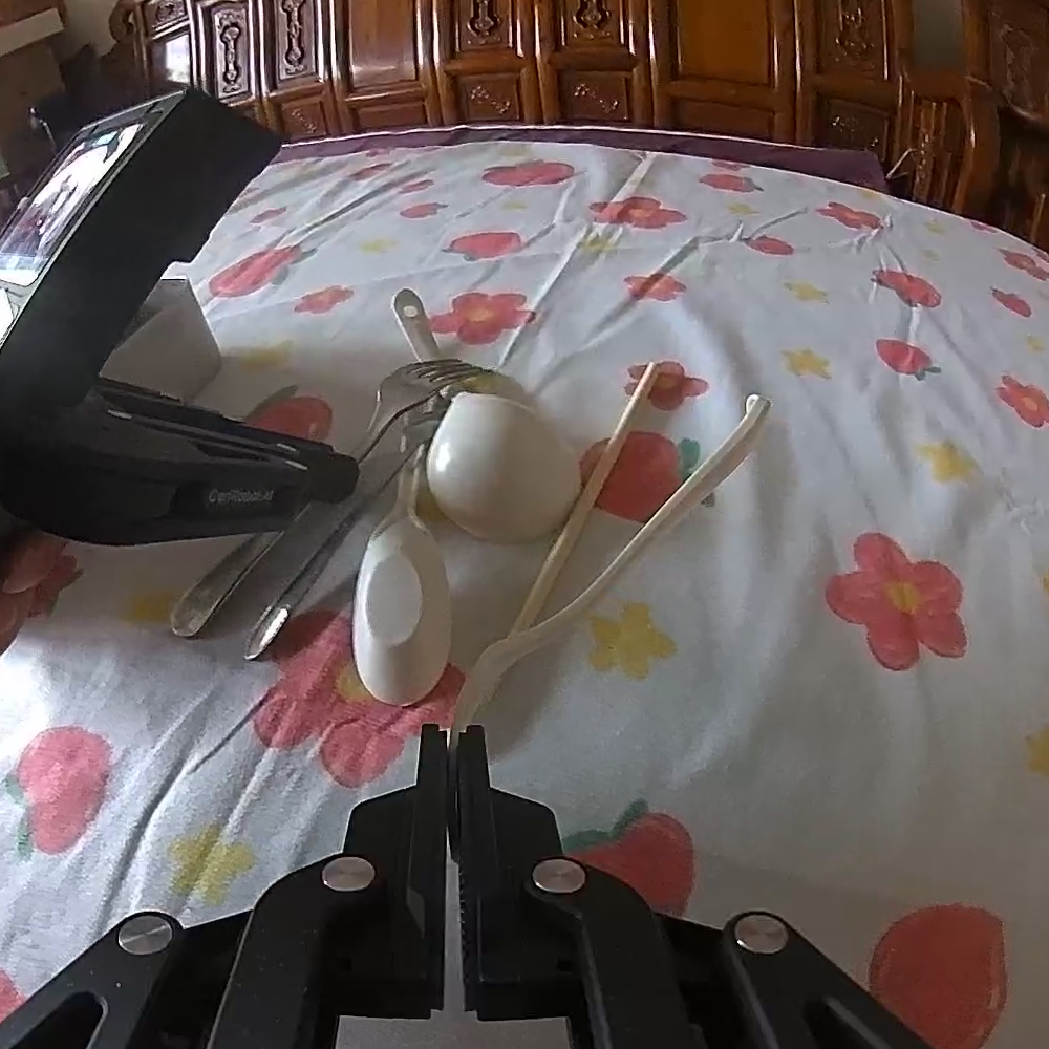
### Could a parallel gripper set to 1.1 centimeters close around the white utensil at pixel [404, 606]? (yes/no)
No

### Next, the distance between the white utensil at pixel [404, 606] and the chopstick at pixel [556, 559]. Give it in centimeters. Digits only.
5.4

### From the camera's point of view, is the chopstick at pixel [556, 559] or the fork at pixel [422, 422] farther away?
fork

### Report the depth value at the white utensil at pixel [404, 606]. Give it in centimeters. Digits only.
19.2

